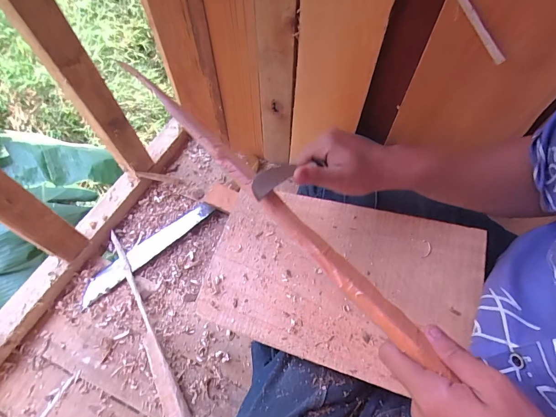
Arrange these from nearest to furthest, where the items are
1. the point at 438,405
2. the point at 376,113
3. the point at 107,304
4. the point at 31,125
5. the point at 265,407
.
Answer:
the point at 438,405 < the point at 265,407 < the point at 376,113 < the point at 107,304 < the point at 31,125

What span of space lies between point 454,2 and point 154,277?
1.976 feet

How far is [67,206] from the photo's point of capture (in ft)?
6.27

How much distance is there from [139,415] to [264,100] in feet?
1.82

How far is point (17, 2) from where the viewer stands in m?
0.37

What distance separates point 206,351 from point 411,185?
41.8 cm

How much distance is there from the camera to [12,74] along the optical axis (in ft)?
6.62

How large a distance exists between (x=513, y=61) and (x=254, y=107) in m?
0.40

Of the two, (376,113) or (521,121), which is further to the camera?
(376,113)

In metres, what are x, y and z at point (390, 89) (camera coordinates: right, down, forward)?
(0.162, -0.171, 0.449)

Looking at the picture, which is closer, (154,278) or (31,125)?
(154,278)

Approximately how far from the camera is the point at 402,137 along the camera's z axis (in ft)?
1.62

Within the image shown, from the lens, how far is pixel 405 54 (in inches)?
16.07

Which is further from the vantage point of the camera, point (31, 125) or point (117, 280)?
point (31, 125)

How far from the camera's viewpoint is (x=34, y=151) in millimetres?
1336

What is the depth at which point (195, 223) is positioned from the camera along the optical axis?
2.069ft

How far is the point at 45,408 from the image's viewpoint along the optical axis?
1.573 ft

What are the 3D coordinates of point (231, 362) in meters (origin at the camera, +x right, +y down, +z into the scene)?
(-0.077, 0.255, 0.517)

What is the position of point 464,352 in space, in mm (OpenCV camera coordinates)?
(138, 107, 231)

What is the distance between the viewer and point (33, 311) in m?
0.52

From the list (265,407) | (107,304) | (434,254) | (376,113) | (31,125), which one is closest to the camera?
(265,407)

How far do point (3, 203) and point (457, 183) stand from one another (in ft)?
1.88

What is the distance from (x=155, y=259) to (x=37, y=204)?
0.21 m
